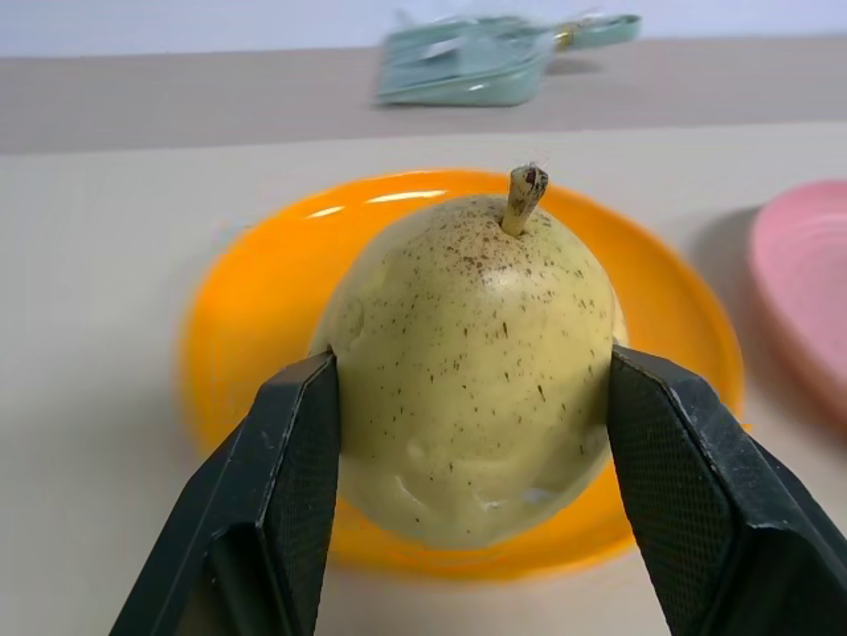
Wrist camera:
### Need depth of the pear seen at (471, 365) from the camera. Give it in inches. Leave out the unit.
3.4

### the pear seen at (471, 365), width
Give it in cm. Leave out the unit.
5.8

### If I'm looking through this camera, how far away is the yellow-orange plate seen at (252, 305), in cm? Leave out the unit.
20.7

